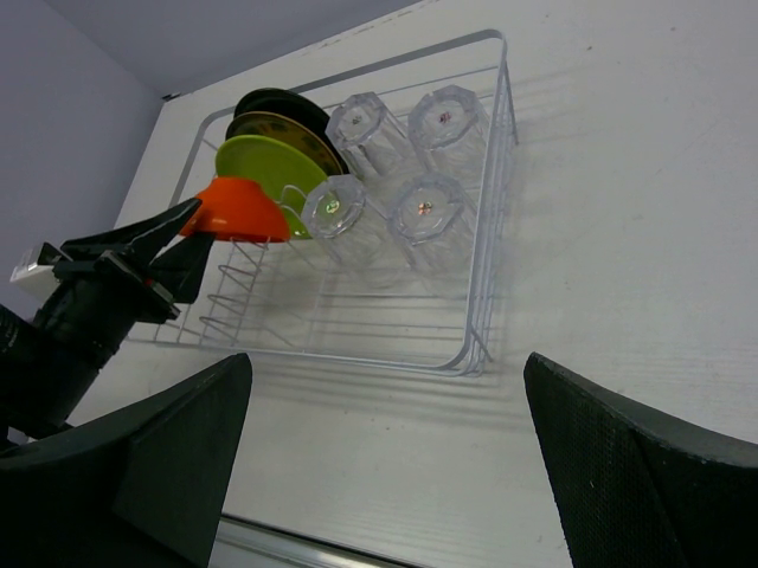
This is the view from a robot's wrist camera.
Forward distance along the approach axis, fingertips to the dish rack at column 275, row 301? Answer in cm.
27.0 centimetres
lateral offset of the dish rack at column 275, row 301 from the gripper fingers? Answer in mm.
136 millimetres left
